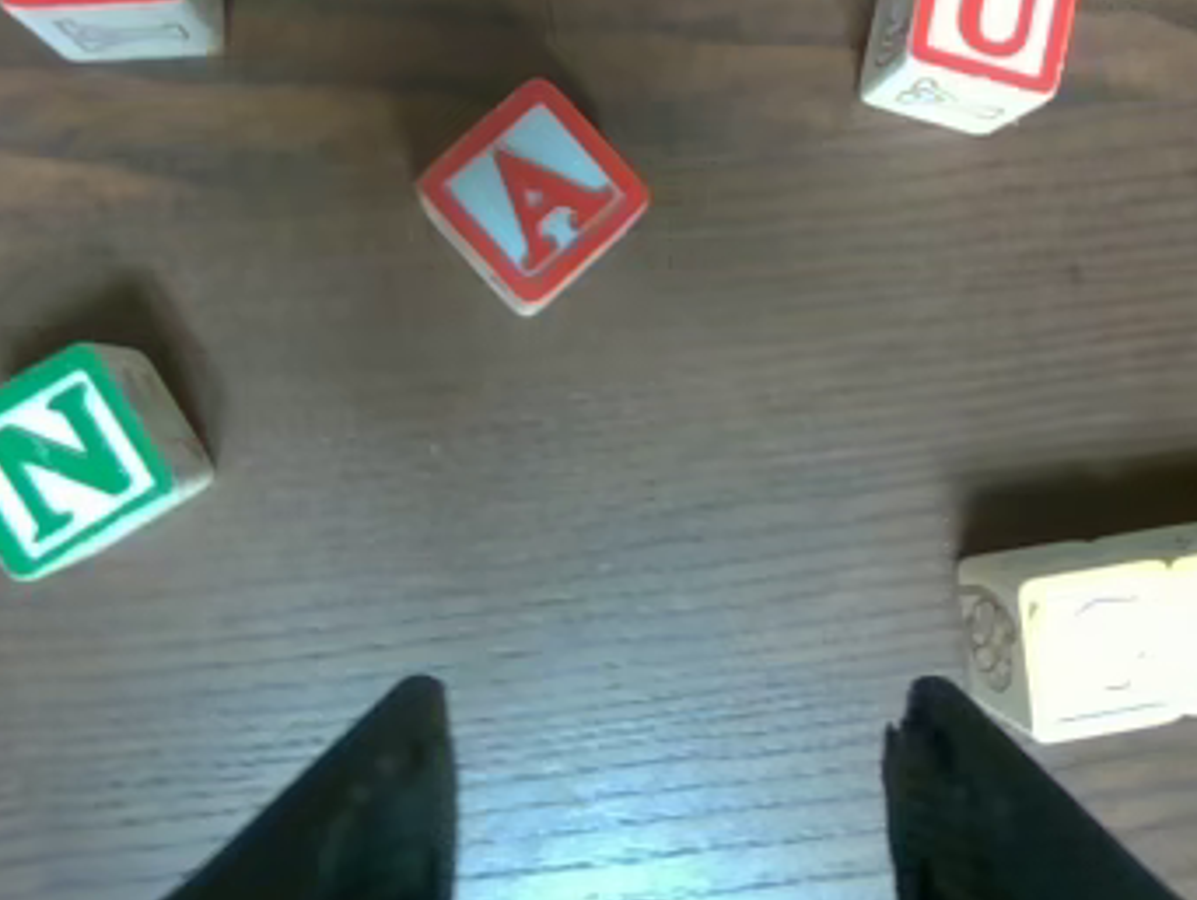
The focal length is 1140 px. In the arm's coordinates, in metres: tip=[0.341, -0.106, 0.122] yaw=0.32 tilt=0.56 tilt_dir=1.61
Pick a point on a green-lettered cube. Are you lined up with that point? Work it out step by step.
Green-lettered cube: at (75, 457)
Going straight down, the gripper lands at: (542, 567)
Gap right in the image ≈ -0.078 m
Gap up in the image ≈ 0.022 m
Image right, in the arm's axes = (cos(yaw), sin(yaw)) = (cos(0.32), sin(0.32)) = (0.949, 0.315)
Image up, in the arm's axes = (-sin(yaw), cos(yaw)) = (-0.315, 0.949)
Move = gap right * image right + gap up * image up = -0.078 * (0.949, 0.315) + 0.022 * (-0.315, 0.949) = (-0.081, -0.004) m
Target = tip + move = (0.341, -0.106) + (-0.081, -0.004) = (0.260, -0.110) m
Length of the move = sqrt((-0.081)^2 + (-0.004)^2) = 0.081 m
Lined up (within 0.02 m)? 0.081 >= 0.02, so no
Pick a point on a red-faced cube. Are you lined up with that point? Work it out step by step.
Red-faced cube: at (533, 197)
Going straight down, the gripper lands at: (542, 567)
Gap right in the image ≈ -0.005 m
Gap up in the image ≈ 0.067 m
Image right, in the arm's axes = (cos(yaw), sin(yaw)) = (cos(0.32), sin(0.32)) = (0.949, 0.315)
Image up, in the arm's axes = (-sin(yaw), cos(yaw)) = (-0.315, 0.949)
Move = gap right * image right + gap up * image up = -0.005 * (0.949, 0.315) + 0.067 * (-0.315, 0.949) = (-0.026, 0.062) m
Target = tip + move = (0.341, -0.106) + (-0.026, 0.062) = (0.315, -0.044) m
Length of the move = sqrt((-0.026)^2 + 0.062^2) = 0.067 m
Lined up (within 0.02 m)? 0.067 >= 0.02, so no
